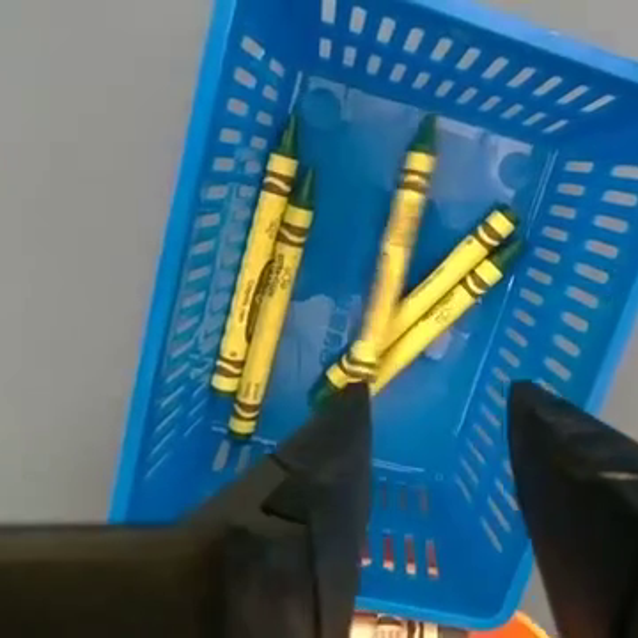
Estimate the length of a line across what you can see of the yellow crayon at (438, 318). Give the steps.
Physical size ≈ 6.4 cm
Endpoints: (376, 377), (520, 242)
Size in the image = sqrt((520 - 376)^2 + (377 - 242)^2) = 197 px
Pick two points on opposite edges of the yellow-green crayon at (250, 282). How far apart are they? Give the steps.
Physical size ≈ 9.0 cm
Endpoints: (221, 392), (295, 117)
Size in the image = sqrt((295 - 221)^2 + (392 - 117)^2) = 285 px
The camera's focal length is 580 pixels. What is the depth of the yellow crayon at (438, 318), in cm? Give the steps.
Depth = focal length * physical size / size in the image = 580 * 6.4 / 197 = 18.8 cm
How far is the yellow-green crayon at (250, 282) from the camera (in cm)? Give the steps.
Depth = focal length * physical size / size in the image = 580 * 9.0 / 285 = 18.3 cm
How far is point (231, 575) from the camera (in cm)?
3.5
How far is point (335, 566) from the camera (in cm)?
6.5
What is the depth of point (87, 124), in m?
0.174
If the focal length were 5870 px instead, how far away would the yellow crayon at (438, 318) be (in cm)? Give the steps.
Depth = focal length * physical size / size in the image = 5870 * 6.4 / 197 = 190.7 cm
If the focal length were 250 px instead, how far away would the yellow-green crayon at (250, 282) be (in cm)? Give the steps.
Depth = focal length * physical size / size in the image = 250 * 9.0 / 285 = 7.9 cm
